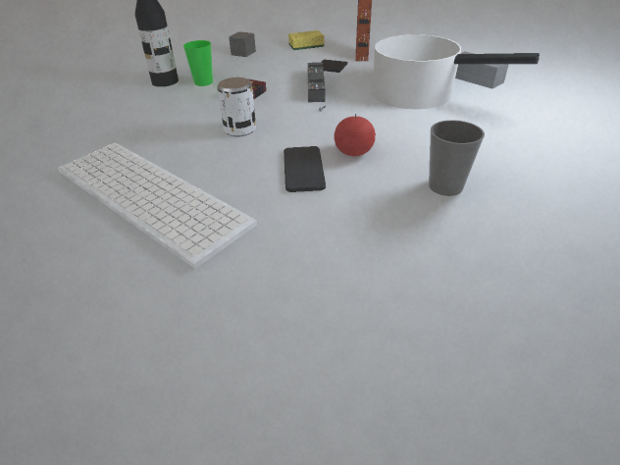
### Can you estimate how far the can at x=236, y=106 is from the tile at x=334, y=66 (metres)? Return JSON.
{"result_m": 0.473}

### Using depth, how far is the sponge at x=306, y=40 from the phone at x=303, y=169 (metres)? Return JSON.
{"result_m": 0.750}

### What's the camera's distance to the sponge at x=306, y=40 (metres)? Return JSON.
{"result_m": 1.391}

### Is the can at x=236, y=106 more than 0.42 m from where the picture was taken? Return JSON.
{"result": true}

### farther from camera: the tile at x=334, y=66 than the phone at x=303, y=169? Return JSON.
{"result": true}

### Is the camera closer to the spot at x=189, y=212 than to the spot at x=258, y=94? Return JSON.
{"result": true}

